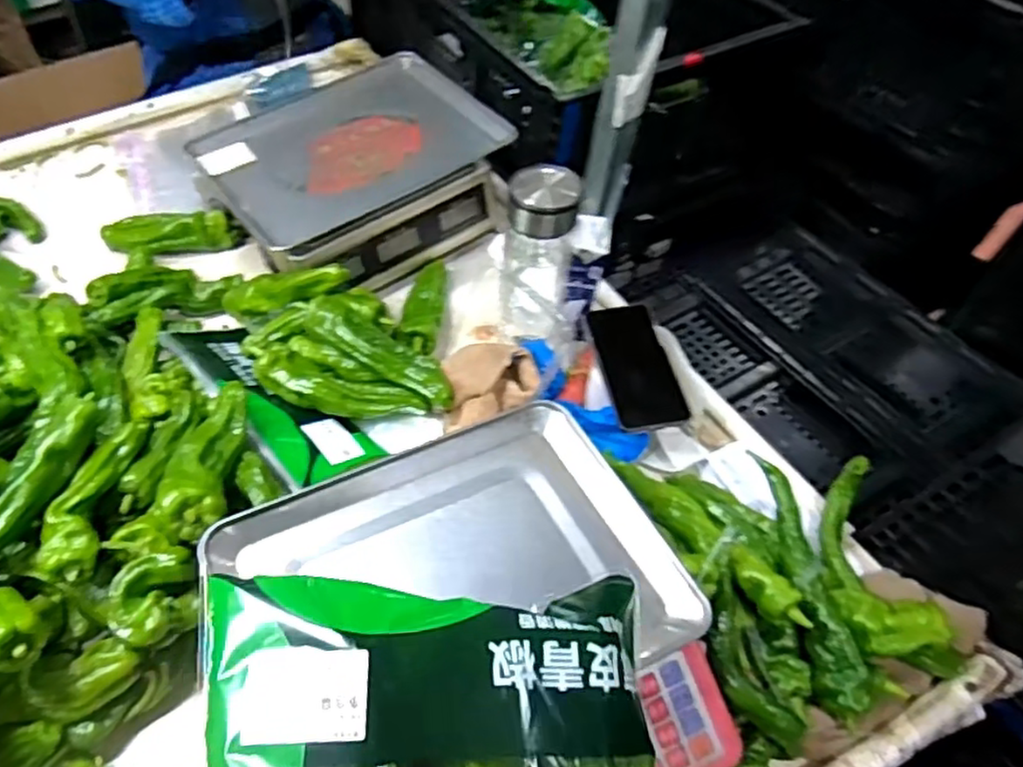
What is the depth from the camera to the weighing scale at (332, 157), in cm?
87.5
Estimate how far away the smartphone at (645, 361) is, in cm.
68.9
